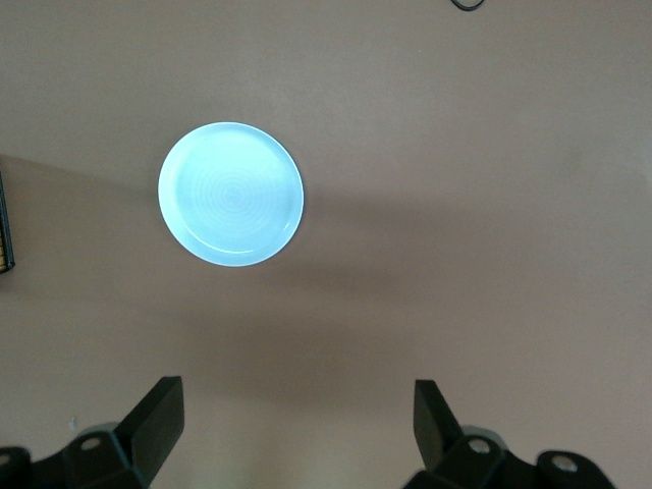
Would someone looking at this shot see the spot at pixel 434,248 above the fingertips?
Yes.
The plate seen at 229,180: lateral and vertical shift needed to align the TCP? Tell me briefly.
About 4.5 inches left and 4.1 inches up.
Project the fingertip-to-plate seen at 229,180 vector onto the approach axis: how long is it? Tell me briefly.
14.3 inches from the fingertips.
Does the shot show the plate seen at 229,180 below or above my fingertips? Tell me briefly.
The plate seen at 229,180 appears above the fingertips in the shot.
